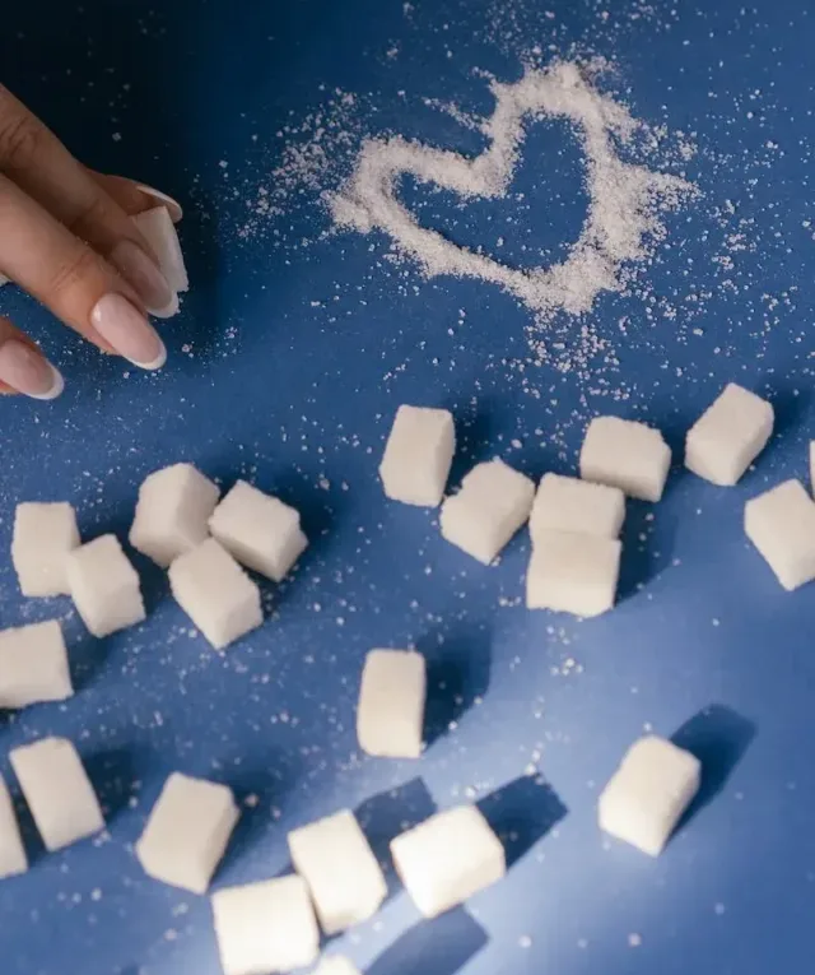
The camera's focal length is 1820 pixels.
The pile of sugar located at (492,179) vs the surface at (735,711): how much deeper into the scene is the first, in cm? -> around 4.7 centimetres
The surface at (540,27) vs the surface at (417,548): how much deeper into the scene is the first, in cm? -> around 5.2 centimetres
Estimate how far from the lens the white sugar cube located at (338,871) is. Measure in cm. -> around 28.7 centimetres
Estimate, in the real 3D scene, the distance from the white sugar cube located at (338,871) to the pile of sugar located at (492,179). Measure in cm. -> around 13.6 centimetres
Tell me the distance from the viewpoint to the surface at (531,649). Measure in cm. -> around 30.6 centimetres
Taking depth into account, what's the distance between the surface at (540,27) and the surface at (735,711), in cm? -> around 14.9 centimetres
